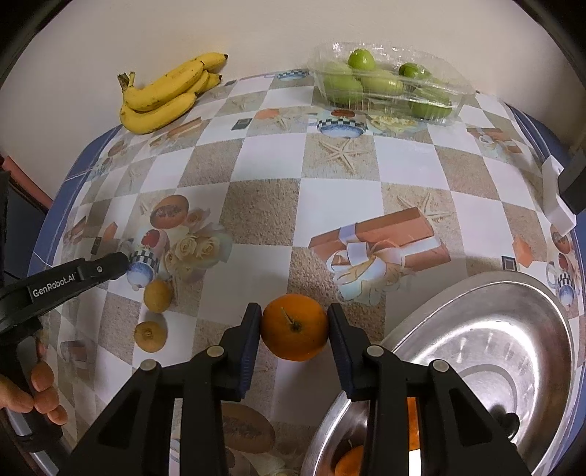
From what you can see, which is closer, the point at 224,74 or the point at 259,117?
the point at 259,117

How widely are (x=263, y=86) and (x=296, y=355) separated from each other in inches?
13.69

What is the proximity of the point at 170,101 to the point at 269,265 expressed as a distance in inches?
12.68

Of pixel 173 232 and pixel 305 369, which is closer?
pixel 305 369

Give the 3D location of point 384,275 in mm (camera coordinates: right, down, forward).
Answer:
(62, 16, 142)

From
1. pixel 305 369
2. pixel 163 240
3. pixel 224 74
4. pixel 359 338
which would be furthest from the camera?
pixel 224 74

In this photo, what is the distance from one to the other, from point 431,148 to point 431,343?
0.589 feet

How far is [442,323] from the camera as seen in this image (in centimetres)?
10.6

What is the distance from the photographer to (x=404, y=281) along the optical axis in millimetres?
137

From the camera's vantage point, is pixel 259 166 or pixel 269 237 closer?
pixel 269 237

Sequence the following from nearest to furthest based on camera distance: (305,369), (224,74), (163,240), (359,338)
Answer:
1. (359,338)
2. (305,369)
3. (163,240)
4. (224,74)

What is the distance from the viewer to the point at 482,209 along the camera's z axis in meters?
0.143

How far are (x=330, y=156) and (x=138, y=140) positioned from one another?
0.344 metres

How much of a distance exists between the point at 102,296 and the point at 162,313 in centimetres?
10.5

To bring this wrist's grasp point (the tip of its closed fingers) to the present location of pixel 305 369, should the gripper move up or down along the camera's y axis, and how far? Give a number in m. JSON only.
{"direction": "down", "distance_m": 0.038}

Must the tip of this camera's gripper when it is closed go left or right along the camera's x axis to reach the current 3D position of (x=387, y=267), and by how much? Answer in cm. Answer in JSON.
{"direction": "right", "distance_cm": 6.4}

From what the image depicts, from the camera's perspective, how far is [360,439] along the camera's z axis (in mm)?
99

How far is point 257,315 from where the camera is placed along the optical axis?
112mm

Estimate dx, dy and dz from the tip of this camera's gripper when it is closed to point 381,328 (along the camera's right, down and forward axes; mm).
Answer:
(56, 13, 0)

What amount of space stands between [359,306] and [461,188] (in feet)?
0.472

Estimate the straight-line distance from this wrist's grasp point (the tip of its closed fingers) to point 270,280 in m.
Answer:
0.034

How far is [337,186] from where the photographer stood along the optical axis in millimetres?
173

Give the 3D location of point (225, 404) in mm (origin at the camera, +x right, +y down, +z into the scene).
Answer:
(-47, 107, 126)

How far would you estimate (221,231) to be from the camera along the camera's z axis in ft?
0.582

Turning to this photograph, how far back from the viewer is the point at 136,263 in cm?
18.5

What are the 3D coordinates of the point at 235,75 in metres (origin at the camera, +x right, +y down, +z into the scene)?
(-0.101, -0.314, 0.301)

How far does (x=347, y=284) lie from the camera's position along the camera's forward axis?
0.144 metres
